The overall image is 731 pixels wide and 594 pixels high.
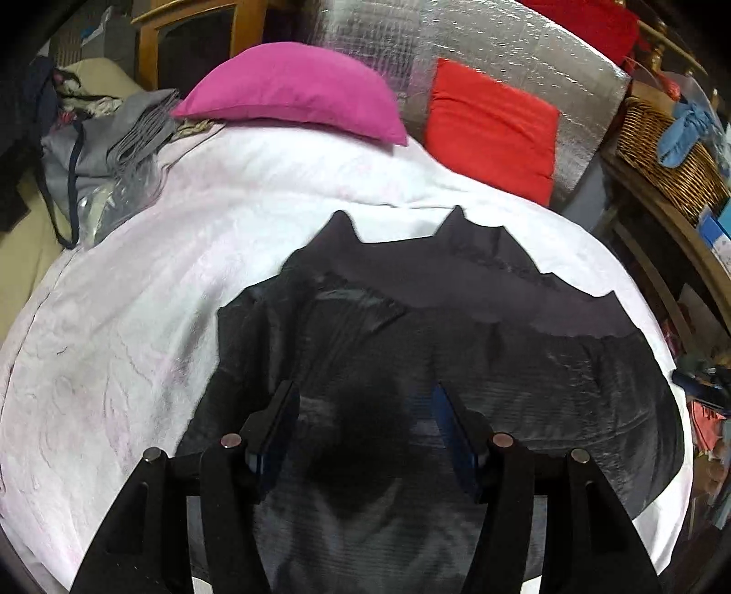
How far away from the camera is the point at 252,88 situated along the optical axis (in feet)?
0.896

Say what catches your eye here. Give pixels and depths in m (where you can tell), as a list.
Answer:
- red cushion [494, 133]: 0.535 m
- grey bag [92, 155]
- white bedspread [136, 320]: 0.185 m
- wicker basket [682, 185]
- large black garment [457, 347]
- silver foil panel [480, 41]

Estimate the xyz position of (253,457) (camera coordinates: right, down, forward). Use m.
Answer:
(-0.031, 0.039, 0.067)

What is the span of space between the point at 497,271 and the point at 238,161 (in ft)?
1.233

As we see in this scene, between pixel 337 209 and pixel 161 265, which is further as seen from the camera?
pixel 337 209

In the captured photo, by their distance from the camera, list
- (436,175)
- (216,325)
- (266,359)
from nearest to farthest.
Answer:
1. (266,359)
2. (216,325)
3. (436,175)

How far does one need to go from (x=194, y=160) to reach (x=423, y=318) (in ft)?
1.339

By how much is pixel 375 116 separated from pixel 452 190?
20.3 cm

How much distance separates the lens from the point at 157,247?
25.7 cm

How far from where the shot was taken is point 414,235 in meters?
0.353

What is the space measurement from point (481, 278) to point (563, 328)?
0.102 m

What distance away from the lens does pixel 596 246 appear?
21.01 inches

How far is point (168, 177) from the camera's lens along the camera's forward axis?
0.327 metres

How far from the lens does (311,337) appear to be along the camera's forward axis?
0.179 m

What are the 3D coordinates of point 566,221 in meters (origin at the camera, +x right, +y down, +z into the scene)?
(0.531, -0.245, 0.570)

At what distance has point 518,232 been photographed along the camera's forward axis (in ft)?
1.379

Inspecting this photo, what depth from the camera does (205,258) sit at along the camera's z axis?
0.249m

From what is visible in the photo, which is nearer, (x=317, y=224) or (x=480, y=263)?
(x=480, y=263)
